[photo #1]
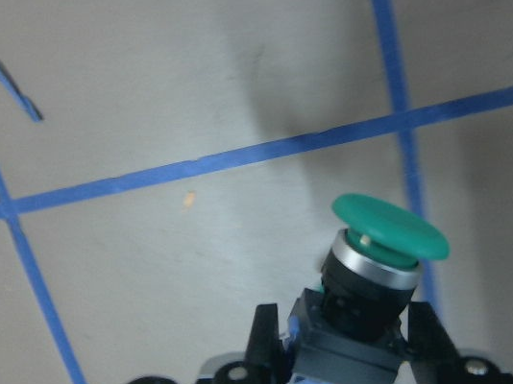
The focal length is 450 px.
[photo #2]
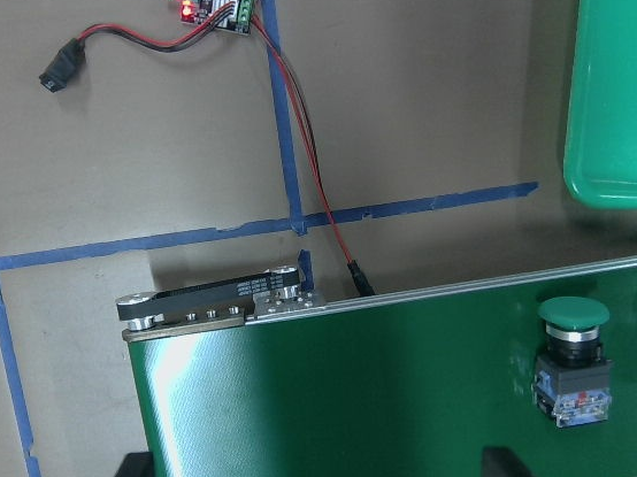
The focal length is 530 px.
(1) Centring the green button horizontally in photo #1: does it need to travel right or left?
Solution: left
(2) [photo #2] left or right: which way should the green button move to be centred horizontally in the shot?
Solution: left
